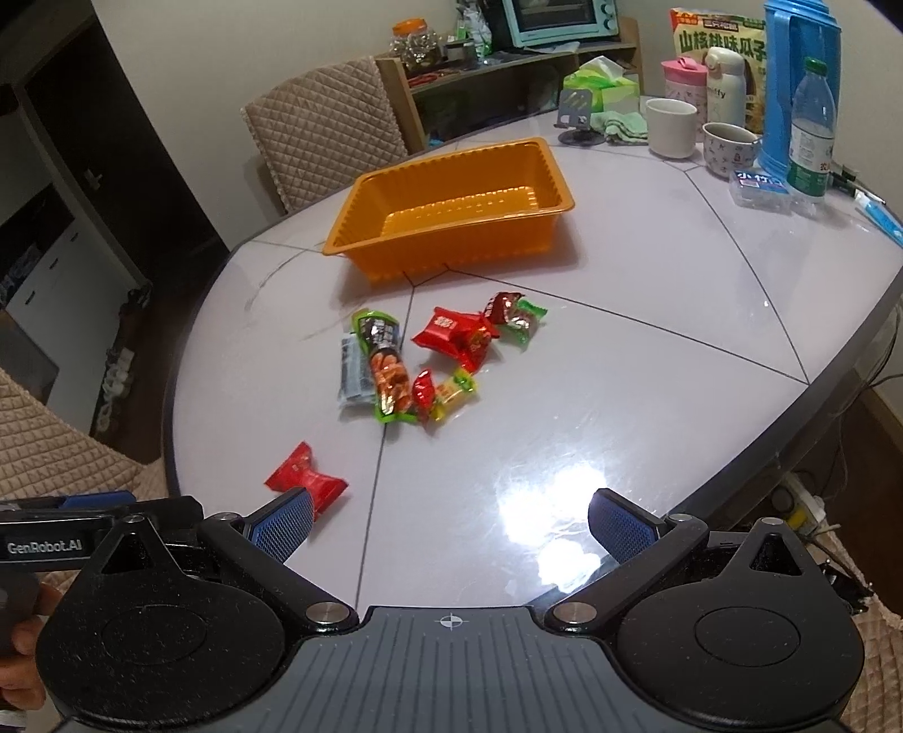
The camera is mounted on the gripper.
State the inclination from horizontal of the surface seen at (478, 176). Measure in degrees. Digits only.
76
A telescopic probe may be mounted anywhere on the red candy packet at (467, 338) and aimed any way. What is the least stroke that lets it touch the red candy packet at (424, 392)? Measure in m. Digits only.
0.031
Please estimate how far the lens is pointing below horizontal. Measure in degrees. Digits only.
48
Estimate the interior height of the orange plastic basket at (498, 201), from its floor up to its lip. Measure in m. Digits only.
0.067
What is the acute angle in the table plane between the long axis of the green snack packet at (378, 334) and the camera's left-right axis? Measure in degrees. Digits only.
78
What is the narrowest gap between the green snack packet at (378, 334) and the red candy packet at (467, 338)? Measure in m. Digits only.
0.013
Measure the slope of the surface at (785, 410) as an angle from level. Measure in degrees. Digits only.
0
